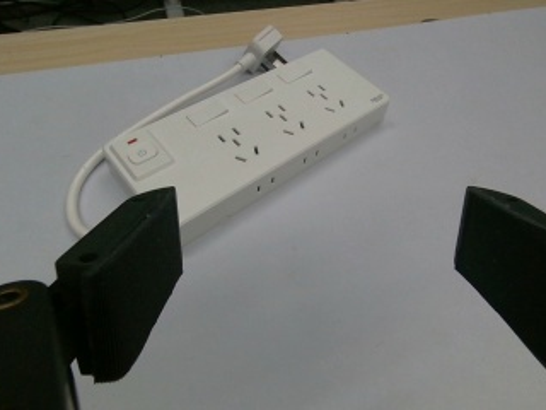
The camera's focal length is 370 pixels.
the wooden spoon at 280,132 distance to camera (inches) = not in the image
the point at 154,50 to the point at 284,287 dist (inches) = 11.7
the strip at 265,144 observed depth (inches) = 10.5
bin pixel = not found
